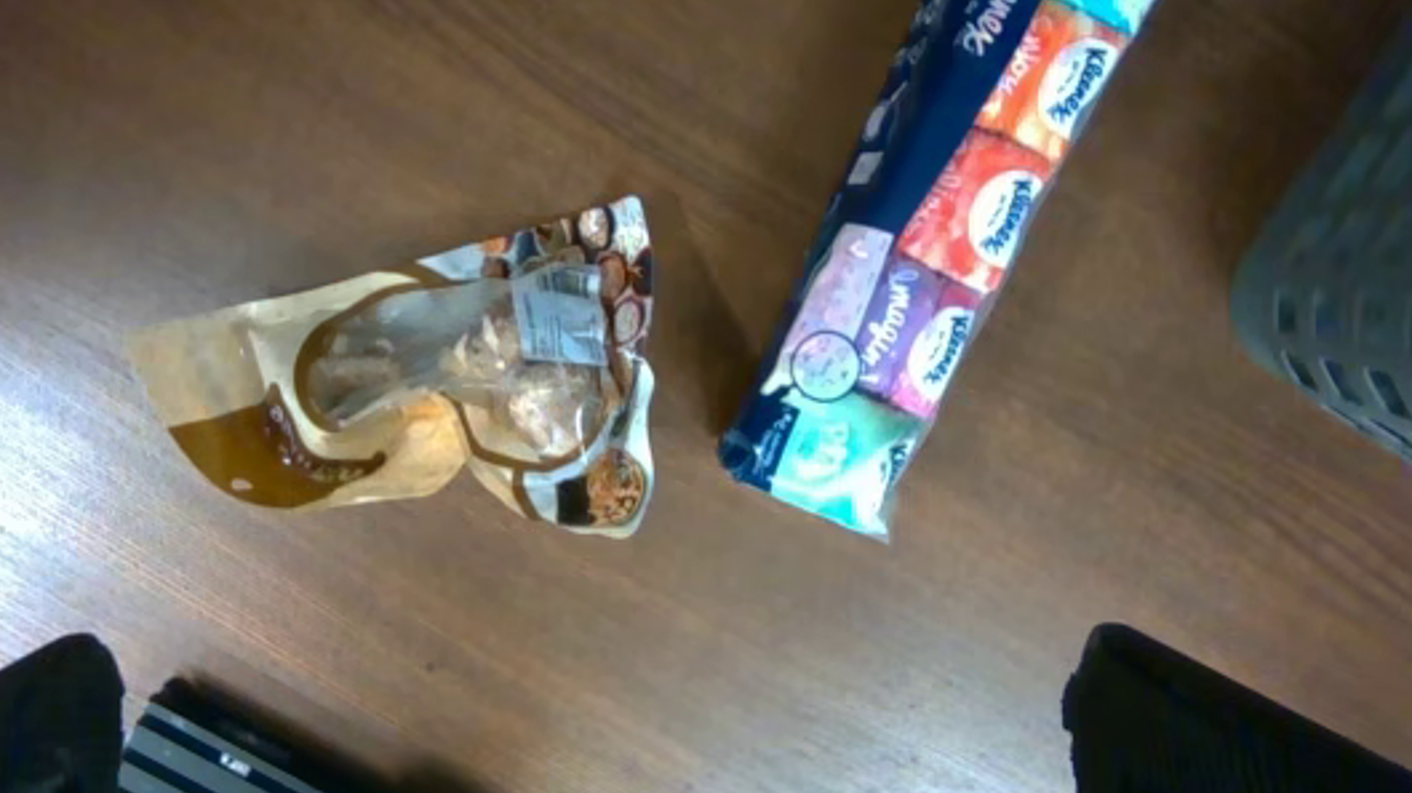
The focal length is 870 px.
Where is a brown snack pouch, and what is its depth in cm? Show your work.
Pixel: (452, 361)
Edge pixels: (209, 480), (644, 361)
Size in pixels = √((644 − 209)² + (480 − 361)²) = 451 px
Actual size ≈ 17.7 cm
Depth = focal length × actual size ÷ size in pixels = 870 × 17.7 ÷ 451 = 34.1 cm
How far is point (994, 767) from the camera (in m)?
0.418
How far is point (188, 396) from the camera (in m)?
0.354
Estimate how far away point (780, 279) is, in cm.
38.6
